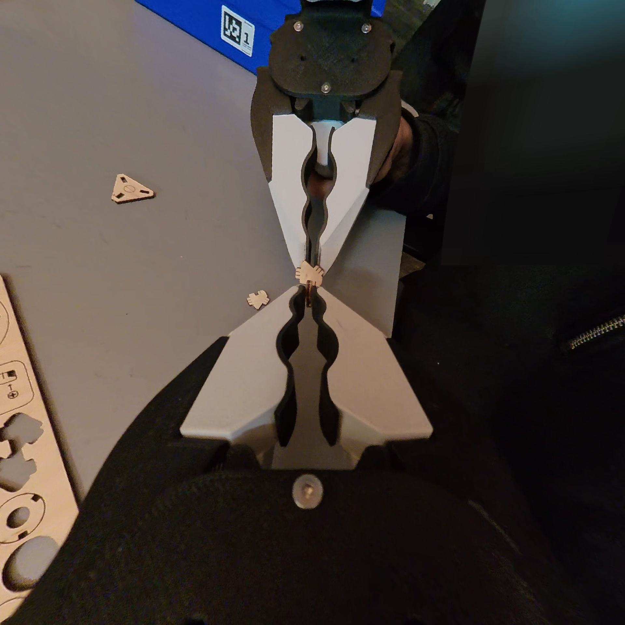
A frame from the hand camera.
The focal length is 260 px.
[request] Looking at this photo, what's the depth of the spot at <111, 494> (centimetres)? Round it.
[reply] 5 centimetres.
[request] In this picture, how far from the camera is the spot at <378, 507> (centimetres)? Round it.
[reply] 5 centimetres.
[request] please estimate depth for the spot at <395, 298>
Answer in centimetres. Round it.
[reply] 27 centimetres.
[request] What depth does the camera see the spot at <115, 187> at (centimetres)? Round it.
[reply] 20 centimetres.
[request] Distance of the spot at <350, 515> from the lens (centimetres)? Round it.
[reply] 5 centimetres.
